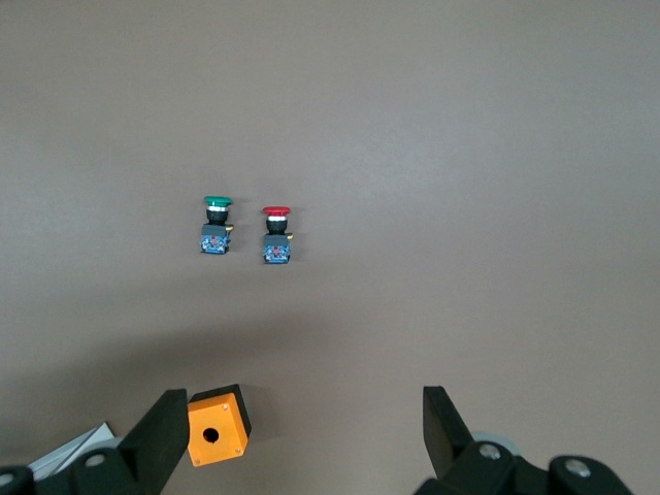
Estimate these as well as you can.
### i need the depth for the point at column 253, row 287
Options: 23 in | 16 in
23 in

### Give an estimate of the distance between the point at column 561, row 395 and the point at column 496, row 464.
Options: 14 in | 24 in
24 in

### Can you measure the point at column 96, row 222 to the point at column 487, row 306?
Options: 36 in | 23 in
23 in

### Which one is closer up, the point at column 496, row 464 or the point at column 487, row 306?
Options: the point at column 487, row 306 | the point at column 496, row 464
the point at column 496, row 464

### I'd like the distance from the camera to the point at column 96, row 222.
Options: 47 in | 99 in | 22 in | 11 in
22 in

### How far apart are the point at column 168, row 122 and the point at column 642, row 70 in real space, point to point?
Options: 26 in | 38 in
26 in

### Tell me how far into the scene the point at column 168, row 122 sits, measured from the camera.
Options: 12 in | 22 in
22 in

